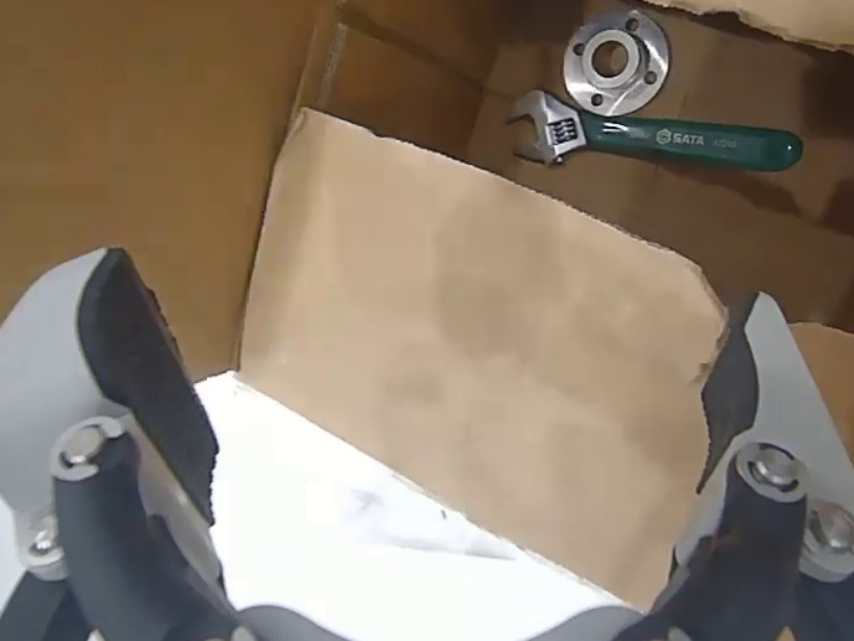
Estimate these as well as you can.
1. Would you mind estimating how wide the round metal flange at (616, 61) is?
Approximately 2.2 in.
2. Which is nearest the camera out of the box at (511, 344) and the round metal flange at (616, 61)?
The box.
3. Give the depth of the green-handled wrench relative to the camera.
Approximately 13.7 in.
